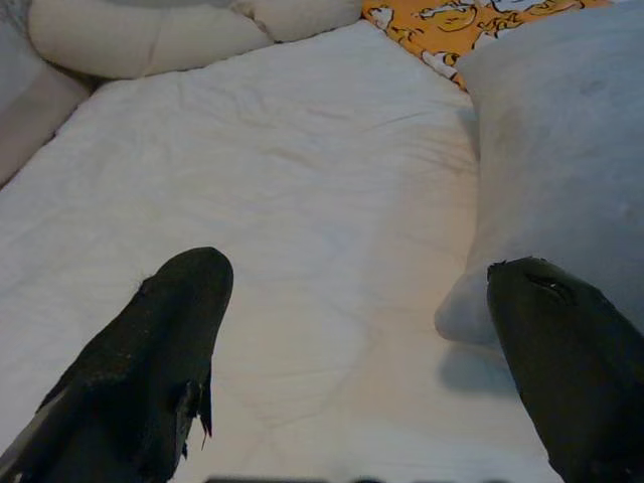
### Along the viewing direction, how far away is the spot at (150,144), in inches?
26.0 inches.

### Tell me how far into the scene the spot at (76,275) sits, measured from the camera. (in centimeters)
43.8 centimeters.

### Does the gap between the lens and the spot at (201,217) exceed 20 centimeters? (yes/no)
Yes.

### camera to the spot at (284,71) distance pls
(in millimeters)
802 millimeters.

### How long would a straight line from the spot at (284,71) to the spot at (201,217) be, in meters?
0.451 meters.

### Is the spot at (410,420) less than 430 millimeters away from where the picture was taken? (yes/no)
Yes.

